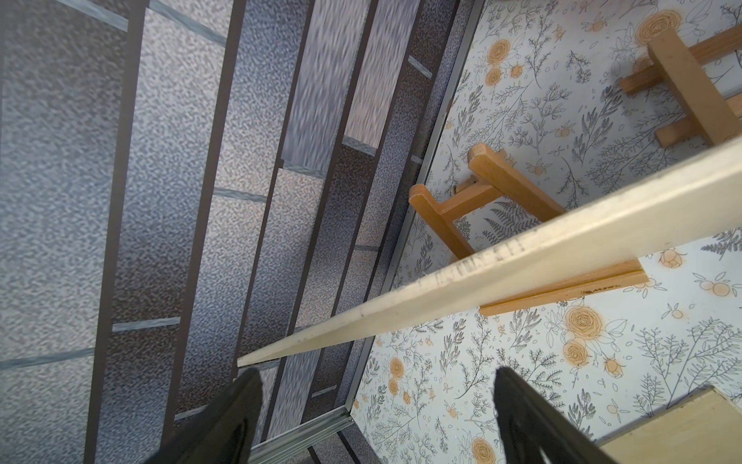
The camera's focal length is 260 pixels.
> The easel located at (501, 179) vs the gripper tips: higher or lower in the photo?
higher
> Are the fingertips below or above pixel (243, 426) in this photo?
above
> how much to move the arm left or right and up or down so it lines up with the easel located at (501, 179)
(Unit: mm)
right 111 mm, up 21 mm
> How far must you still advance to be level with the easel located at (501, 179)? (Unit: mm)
162 mm
